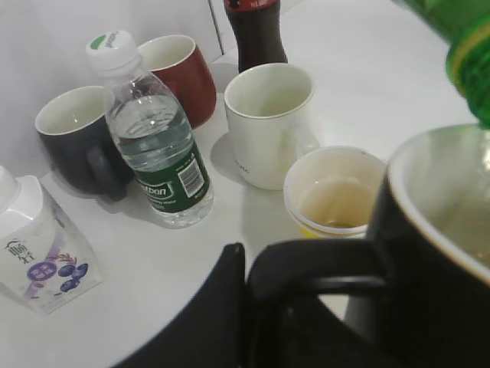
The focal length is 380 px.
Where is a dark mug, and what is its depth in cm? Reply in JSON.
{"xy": [77, 141], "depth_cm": 34.0}
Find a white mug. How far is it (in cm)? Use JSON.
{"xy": [268, 123], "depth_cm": 30.3}
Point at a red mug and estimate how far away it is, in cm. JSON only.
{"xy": [180, 73], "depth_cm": 40.2}
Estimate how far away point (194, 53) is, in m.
0.41
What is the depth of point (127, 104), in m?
0.27
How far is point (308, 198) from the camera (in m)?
0.28
